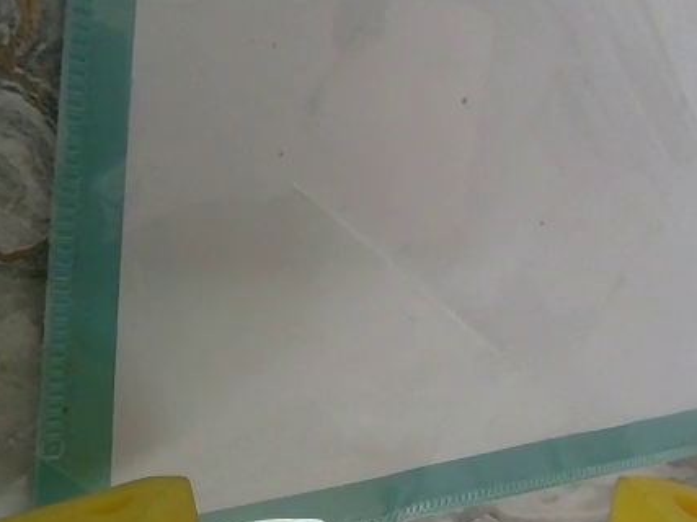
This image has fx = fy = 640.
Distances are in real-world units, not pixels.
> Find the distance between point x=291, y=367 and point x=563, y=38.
8.7 centimetres.
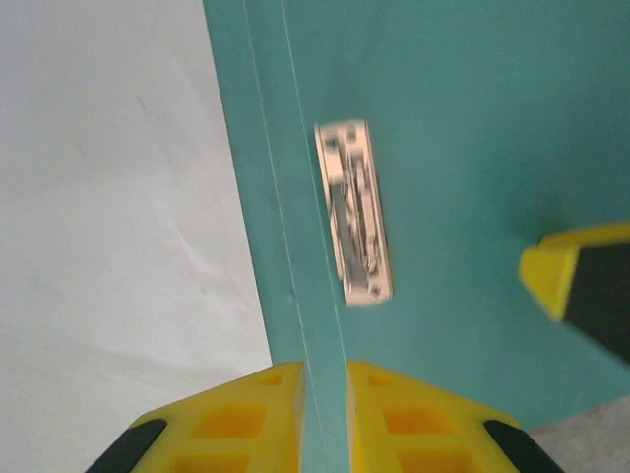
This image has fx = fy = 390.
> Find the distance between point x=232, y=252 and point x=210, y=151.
5.4 centimetres.
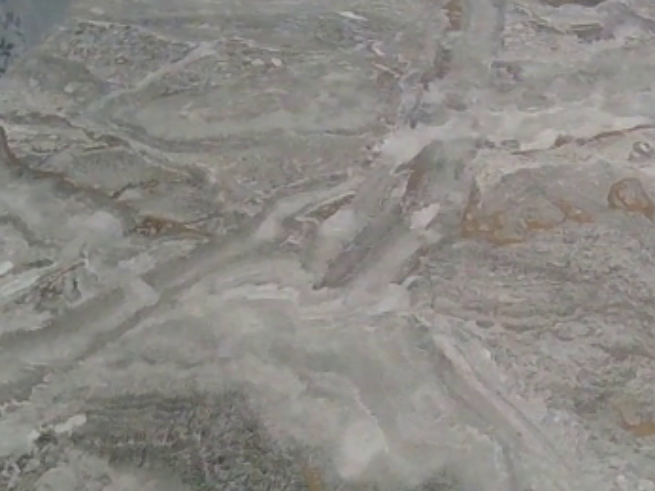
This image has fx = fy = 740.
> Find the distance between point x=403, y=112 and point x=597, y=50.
7.6 centimetres.
